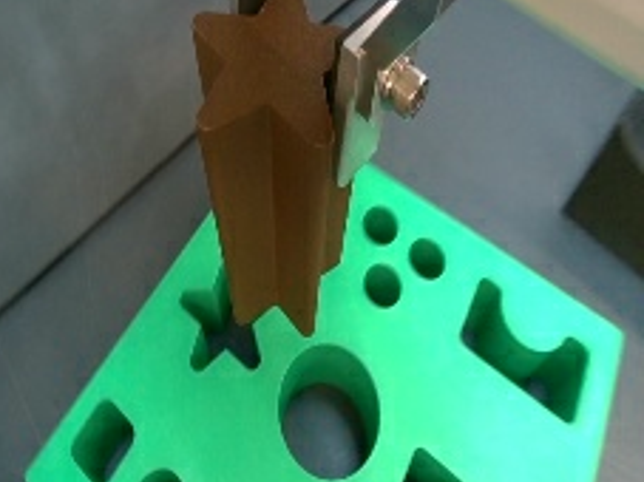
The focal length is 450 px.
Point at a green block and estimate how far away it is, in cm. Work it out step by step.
Position in the image: (480, 389)
Endpoints: (106, 362), (617, 362)
Span in the image = 617 − 106 = 511 px
True span ≈ 28.1 cm
Distance = focal length × true span / span in the image = 450 × 28.1 / 511 = 24.7 cm
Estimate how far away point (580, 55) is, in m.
0.419
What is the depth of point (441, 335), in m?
0.249
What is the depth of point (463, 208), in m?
0.345
